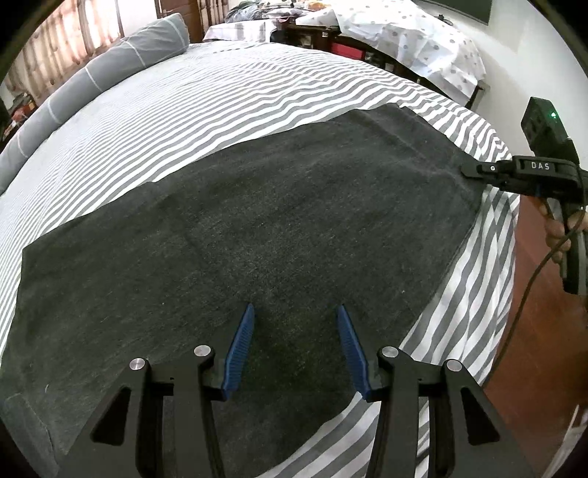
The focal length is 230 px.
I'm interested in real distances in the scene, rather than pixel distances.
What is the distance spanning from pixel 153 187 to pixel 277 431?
0.617ft

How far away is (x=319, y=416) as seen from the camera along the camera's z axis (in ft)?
0.295

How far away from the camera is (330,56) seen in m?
0.410

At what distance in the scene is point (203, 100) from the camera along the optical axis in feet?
0.846

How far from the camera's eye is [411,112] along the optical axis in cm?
22.8

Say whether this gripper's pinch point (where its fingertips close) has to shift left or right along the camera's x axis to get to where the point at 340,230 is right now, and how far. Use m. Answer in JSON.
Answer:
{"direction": "right", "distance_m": 0.029}

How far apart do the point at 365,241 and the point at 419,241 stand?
1.67 inches

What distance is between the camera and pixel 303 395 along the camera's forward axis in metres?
0.094

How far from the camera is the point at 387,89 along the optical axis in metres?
0.289

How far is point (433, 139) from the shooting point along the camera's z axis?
8.01 inches

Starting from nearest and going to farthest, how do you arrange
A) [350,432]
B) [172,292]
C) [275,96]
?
[350,432] < [172,292] < [275,96]

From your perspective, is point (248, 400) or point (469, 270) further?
point (469, 270)

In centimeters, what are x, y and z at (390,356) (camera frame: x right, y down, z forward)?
(3.4, 3.8, 6.9)

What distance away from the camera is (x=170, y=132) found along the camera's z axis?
21.5 centimetres

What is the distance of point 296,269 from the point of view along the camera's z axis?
12.7cm

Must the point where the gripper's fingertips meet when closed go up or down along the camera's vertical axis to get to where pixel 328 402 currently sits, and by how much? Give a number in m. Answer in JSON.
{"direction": "down", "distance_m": 0.042}

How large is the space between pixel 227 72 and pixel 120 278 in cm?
42.5

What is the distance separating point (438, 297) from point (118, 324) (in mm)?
204

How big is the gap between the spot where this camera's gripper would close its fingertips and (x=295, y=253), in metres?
0.032

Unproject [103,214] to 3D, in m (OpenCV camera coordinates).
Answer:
(-0.166, -0.029, 0.142)

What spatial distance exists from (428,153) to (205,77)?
416mm

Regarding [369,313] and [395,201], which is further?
[395,201]

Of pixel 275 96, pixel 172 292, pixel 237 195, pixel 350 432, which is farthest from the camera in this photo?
pixel 275 96

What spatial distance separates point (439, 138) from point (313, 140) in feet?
0.525

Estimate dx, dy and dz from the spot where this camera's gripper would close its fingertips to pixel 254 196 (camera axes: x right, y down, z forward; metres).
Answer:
(-0.028, -0.070, 0.020)

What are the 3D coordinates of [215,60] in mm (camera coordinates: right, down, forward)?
(-206, -489, 411)

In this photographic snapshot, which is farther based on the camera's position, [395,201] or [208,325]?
[395,201]
